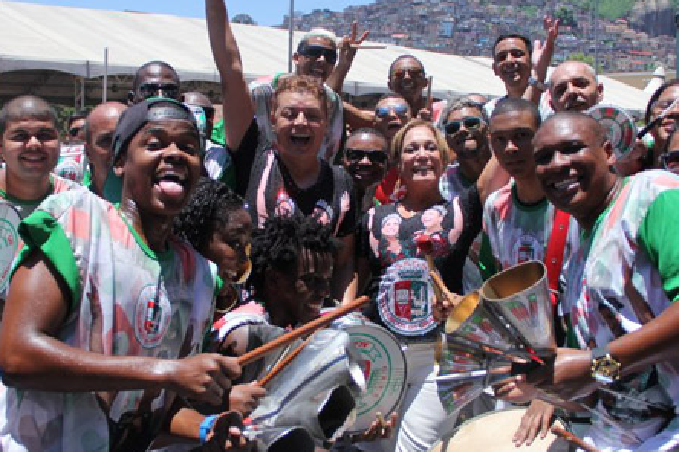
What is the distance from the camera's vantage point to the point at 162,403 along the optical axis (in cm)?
308

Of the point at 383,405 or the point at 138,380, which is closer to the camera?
the point at 138,380

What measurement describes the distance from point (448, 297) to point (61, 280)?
167 cm

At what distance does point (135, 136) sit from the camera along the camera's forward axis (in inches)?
115

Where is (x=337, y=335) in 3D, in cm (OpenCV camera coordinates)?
(-1, 35, 307)

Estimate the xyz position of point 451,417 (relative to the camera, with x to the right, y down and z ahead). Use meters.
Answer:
(0.51, 0.88, 4.33)

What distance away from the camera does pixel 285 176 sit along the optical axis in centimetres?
471

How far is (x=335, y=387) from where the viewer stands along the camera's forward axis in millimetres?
2984

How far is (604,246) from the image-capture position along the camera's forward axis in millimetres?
3182

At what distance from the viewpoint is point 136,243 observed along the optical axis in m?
2.82

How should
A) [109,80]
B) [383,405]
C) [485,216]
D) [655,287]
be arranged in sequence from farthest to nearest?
1. [109,80]
2. [485,216]
3. [383,405]
4. [655,287]

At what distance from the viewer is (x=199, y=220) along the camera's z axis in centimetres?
377

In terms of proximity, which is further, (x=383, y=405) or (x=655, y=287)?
(x=383, y=405)

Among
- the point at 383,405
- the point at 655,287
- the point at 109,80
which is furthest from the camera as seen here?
the point at 109,80

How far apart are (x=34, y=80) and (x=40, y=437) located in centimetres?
2314

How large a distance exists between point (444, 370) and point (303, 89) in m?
1.94

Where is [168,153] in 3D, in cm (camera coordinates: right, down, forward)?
(-52, -22, 288)

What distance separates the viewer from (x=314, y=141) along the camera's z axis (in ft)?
15.3

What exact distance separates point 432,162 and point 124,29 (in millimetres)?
22433

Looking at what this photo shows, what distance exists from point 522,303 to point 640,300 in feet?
1.42

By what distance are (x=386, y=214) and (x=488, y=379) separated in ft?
6.43

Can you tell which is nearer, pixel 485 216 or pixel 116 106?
pixel 485 216

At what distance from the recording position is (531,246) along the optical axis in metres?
4.18
